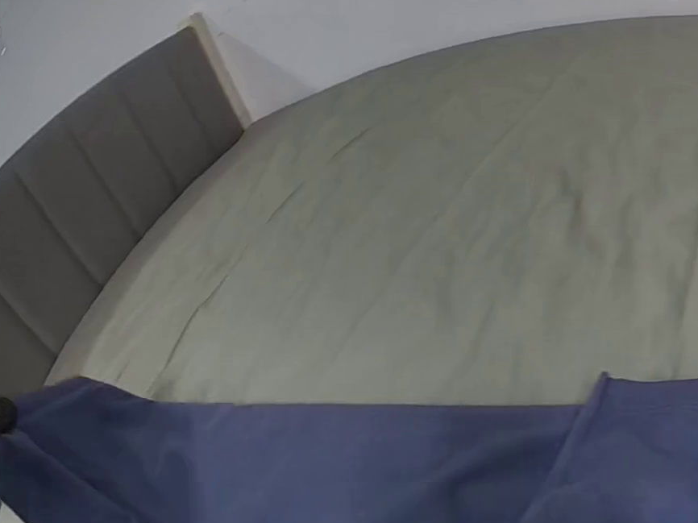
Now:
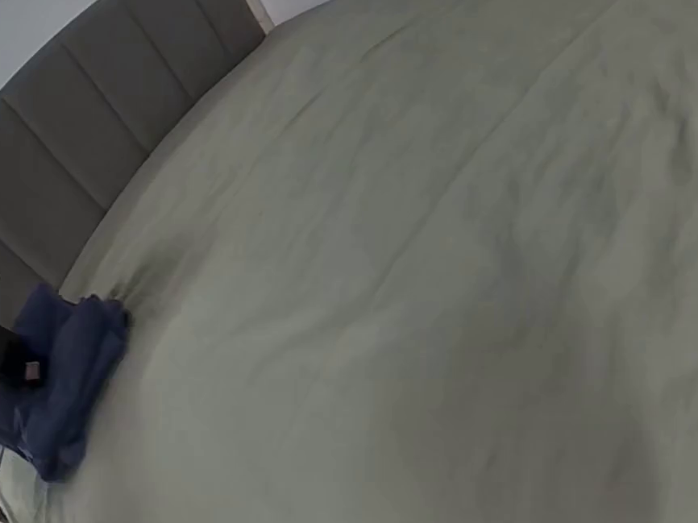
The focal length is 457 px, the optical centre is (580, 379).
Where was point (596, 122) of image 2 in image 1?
[514, 205]
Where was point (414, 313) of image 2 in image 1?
[376, 354]
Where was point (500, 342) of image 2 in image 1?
[438, 369]
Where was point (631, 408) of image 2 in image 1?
[528, 403]
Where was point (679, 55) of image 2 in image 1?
[583, 143]
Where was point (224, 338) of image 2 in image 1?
[226, 384]
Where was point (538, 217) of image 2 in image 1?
[467, 281]
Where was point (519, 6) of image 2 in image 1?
[462, 109]
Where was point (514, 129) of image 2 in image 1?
[452, 216]
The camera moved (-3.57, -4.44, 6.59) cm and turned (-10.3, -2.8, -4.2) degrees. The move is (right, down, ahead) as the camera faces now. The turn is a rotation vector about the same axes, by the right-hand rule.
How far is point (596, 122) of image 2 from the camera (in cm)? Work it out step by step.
Match in image 1: (514, 205)
Lens distortion: too large to triangulate
Depth by eye ≈ 26.5 cm
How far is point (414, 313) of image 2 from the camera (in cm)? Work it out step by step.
Match in image 1: (376, 354)
Lens distortion: too large to triangulate
Depth by eye ≈ 21.9 cm
